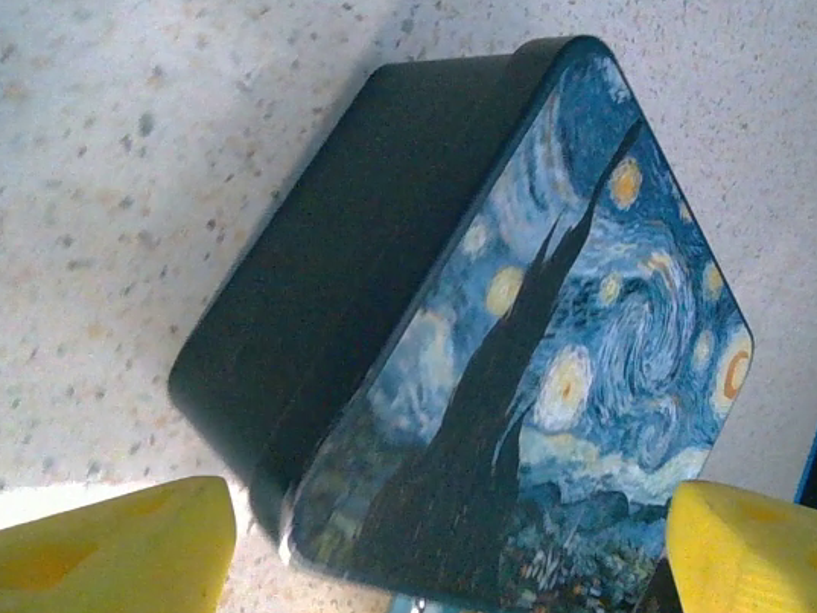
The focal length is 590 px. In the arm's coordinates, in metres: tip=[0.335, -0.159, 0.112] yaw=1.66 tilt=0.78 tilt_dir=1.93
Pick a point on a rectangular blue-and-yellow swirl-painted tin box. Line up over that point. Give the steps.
Rectangular blue-and-yellow swirl-painted tin box: at (563, 353)
Spot straight below the gripper: (354, 444)
Offset right in the picture ≈ 0.061 m
Offset up in the picture ≈ 0.002 m
Picture right, in the arm's axes = (cos(yaw), sin(yaw)) = (cos(1.66), sin(1.66)) = (-0.089, 0.996)
Picture up, in the arm's axes = (-sin(yaw), cos(yaw)) = (-0.996, -0.089)
Move = offset right × picture right + offset up × picture up = 0.061 × (-0.089, 0.996) + 0.002 × (-0.996, -0.089) = (-0.007, 0.061) m
Goal = tip + move = (0.335, -0.159) + (-0.007, 0.061) = (0.328, -0.098) m
Distance to move = √((-0.007)² + 0.061²) = 0.061 m
Lined up to begin with (within 0.02 m)? 0.061 ≥ 0.02, so no
